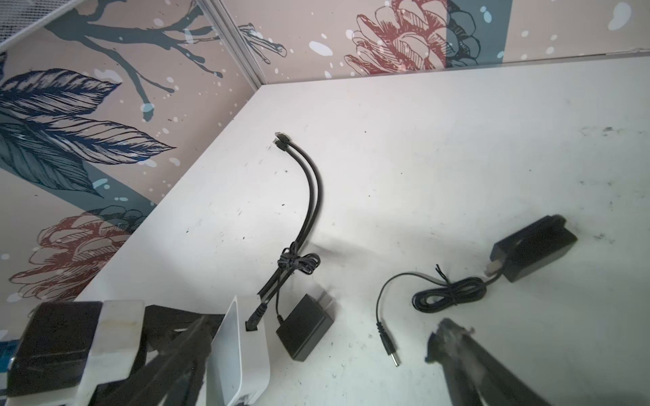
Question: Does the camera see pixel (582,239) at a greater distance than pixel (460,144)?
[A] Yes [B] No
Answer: B

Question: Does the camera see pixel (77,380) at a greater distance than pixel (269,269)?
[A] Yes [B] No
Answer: B

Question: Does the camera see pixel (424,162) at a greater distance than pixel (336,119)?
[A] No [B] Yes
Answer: A

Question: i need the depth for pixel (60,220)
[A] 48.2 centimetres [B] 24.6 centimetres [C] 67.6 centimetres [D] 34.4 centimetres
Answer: A

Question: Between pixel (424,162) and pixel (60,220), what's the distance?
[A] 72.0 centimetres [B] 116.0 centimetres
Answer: A

